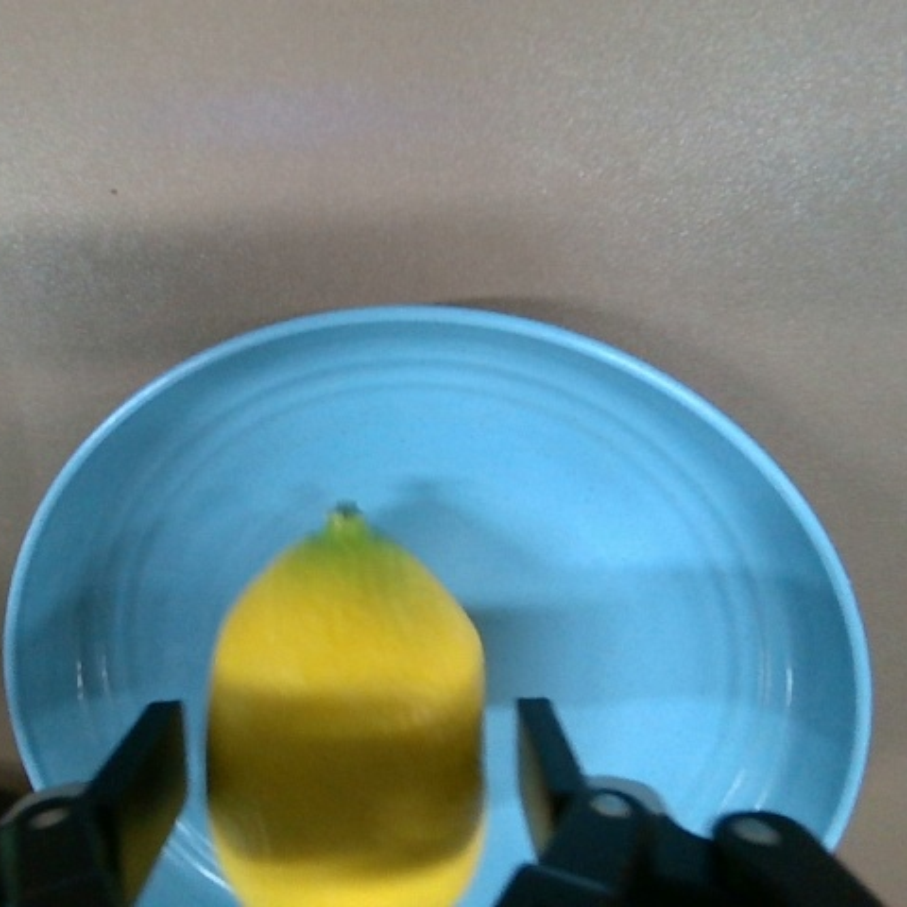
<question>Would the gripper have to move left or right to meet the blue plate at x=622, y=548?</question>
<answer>right</answer>
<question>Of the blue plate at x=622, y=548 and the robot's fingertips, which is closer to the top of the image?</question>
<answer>the blue plate at x=622, y=548</answer>
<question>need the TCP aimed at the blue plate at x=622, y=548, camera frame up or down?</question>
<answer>up</answer>
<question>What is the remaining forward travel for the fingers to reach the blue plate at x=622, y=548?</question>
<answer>0.009 metres</answer>
